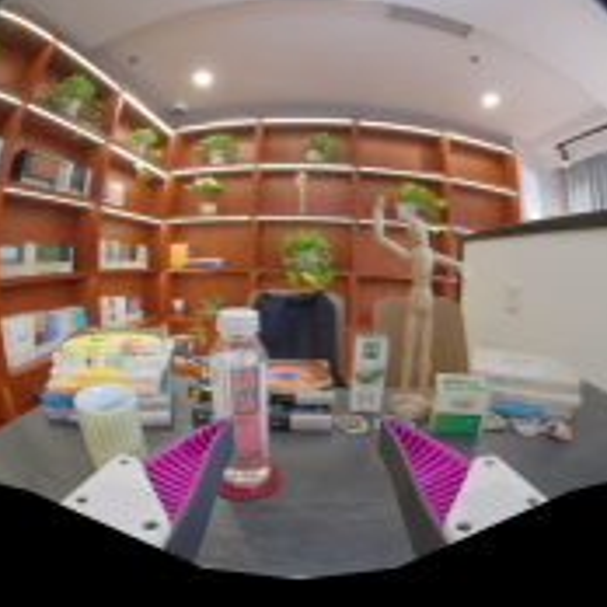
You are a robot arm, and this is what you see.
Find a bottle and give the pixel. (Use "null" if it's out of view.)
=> (245,402)
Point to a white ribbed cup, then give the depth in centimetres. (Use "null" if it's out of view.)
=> (109,427), 25 cm
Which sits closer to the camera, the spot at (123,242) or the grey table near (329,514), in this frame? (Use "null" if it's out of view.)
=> grey table near (329,514)
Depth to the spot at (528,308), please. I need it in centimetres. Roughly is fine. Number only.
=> 79
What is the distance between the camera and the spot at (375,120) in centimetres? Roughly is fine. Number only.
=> 213
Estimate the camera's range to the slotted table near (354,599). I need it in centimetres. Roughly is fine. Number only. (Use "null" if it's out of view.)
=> null
